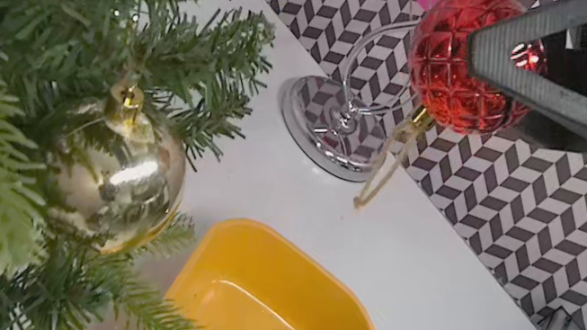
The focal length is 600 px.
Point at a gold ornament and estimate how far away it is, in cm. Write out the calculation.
Pixel: (119, 160)
Edges: (58, 218), (170, 132)
Apparent size = √((170 - 58)² + (218 - 132)²) = 141 px
Actual size ≈ 4.7 cm
Distance from the camera = focal length × actual size / apparent size = 600 × 4.7 / 141 = 20.0 cm
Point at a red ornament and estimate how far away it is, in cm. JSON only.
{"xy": [466, 103], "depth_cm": 23.6}
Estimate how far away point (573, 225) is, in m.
0.744
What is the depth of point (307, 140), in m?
0.701
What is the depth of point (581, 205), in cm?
73.4
